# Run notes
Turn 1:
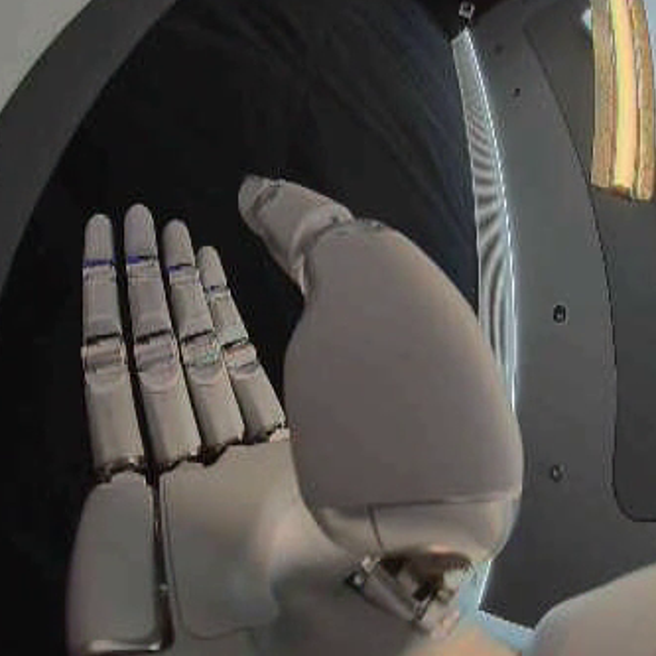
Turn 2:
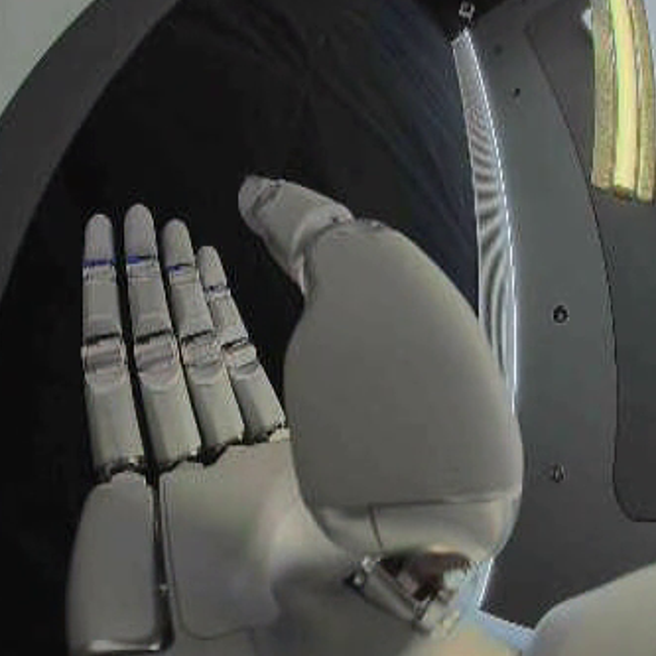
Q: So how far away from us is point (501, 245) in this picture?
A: 1.30 metres
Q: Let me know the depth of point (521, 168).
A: 1.25 metres
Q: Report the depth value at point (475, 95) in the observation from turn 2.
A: 1.49 metres
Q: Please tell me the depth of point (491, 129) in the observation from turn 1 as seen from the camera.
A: 1.41 metres
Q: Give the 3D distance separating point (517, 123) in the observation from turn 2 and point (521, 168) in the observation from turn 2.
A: 0.27 metres
